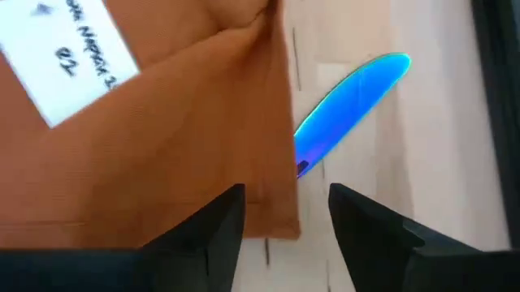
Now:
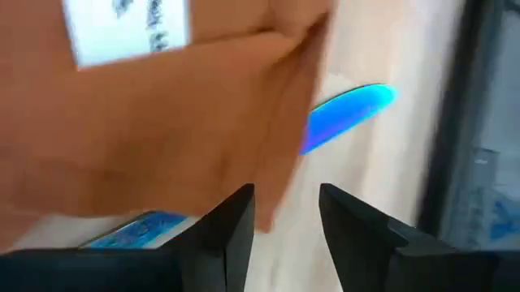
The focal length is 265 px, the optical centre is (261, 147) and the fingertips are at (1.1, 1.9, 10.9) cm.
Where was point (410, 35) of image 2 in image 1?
out of view
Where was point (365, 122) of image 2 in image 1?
[384, 99]
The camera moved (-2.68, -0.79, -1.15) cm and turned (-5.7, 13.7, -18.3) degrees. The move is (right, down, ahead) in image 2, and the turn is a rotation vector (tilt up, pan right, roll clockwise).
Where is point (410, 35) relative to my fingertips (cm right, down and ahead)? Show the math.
In image 1: out of view, so can't triangulate
Depth ≈ 17.7 cm
Right of the camera ≈ 10.1 cm
Down from the camera ≈ -7.6 cm
From the fingertips = (right, down, depth) − fingertips = (10.1, -7.6, 17.7) − (1.1, 1.9, 10.9) = (9.0, -9.5, 6.8) cm
Between the fingers? no
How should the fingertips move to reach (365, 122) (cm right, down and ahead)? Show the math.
In image 1: (384, 99)
Lens distortion: small
With the camera's turn undone = (384, 99) rotated by (5.7, -13.7, 18.3) degrees = (328, 106)
Parallax in x = 328 − 365 = -37 px
Pixels from centre = 328 − 261 = 67 px
Depth = (focal length × move right − pixels from centre × move ahead) ÷ parallax = (265 × (-2.68) − 67 × (-1.15)) ÷ (-37) = (-710.2 − (-77.05)) ÷ (-37) = -633.15 ÷ (-37) = 17.1 cm
Right of the camera = (x − centre x) × depth ÷ focal length = (365 − 261) × 17.1 ÷ 265 = 6.7 cm
Down from the camera = (y − centre y) × depth ÷ focal length = (122 − 147) × 17.1 ÷ 265 = -1.6 cm
From the fingertips = (right, down, depth) − fingertips = (6.7, -1.6, 17.1) − (1.1, 1.9, 10.9) = (5.6, -3.5, 6.2) cm
Between the fingers? no
